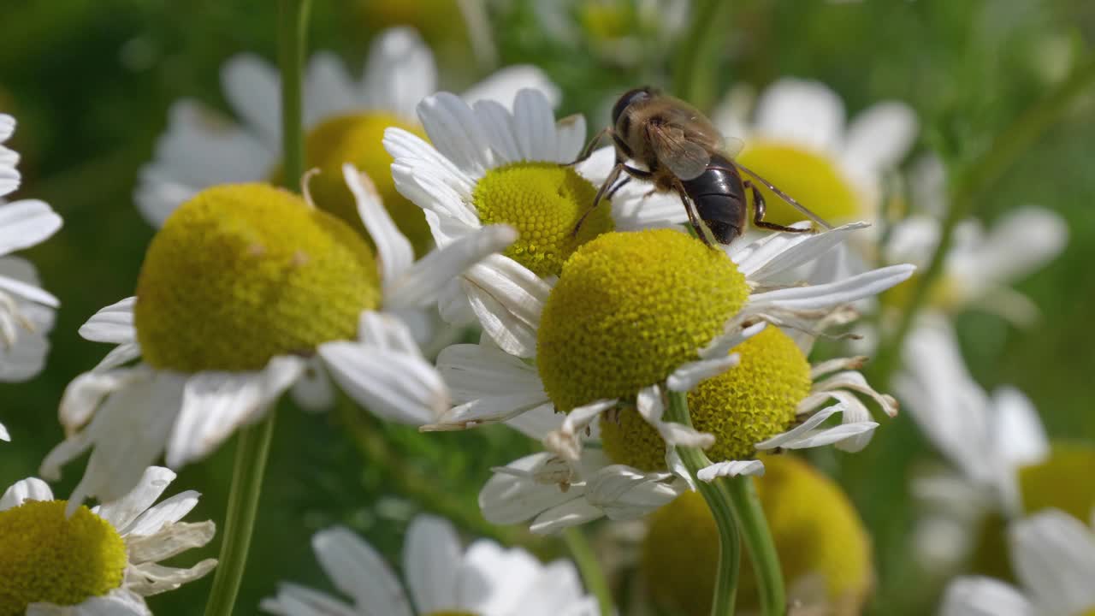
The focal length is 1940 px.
What's the z-distance of the out-of-focus white flower at (436,577) from the camera?

approx. 152 millimetres

Check the photo: how much farther is pixel (1085,491) than the fly on flower at (685,166)?

approx. 50 millimetres

what is distance of the flower stem at (719,512) to the camera

approx. 116 millimetres

which of pixel (449,150) and the yellow domed flower disc at (249,281) does the camera see from farther away

pixel (449,150)

